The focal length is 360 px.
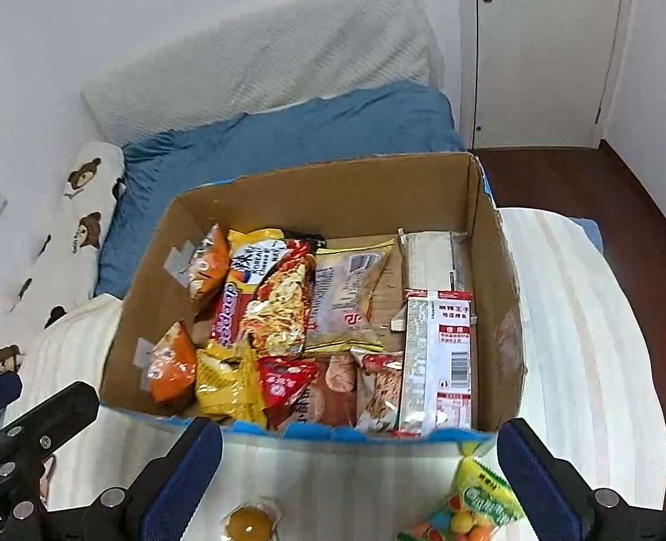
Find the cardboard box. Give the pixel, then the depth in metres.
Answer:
[507, 297], 0.236 metres

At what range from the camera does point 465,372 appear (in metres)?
0.266

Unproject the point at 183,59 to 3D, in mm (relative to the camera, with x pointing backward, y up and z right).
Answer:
(-1254, 911, -639)

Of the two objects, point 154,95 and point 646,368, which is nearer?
point 646,368

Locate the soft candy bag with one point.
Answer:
[458,523]

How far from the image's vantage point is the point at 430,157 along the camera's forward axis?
318 mm

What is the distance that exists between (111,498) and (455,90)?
70.87 inches

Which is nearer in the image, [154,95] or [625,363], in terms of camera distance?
[625,363]

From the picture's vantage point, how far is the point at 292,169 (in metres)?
0.352

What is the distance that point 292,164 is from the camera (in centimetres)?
114.2

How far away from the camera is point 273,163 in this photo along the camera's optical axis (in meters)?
1.173

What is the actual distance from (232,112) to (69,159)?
0.767 metres

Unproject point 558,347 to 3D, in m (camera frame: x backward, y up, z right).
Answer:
(-0.287, -0.067, 0.211)

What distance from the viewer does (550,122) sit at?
1564mm

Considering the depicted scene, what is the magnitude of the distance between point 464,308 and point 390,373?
0.285 ft

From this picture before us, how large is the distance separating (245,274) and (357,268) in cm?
12.0

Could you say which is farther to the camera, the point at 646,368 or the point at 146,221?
the point at 146,221

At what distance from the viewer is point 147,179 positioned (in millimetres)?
1309

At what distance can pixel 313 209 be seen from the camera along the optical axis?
0.391 metres
